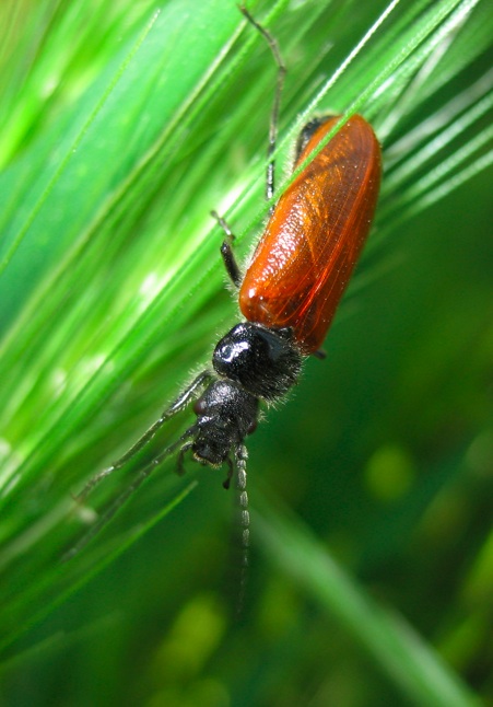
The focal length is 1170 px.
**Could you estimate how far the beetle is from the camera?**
4 cm

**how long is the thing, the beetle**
2 cm

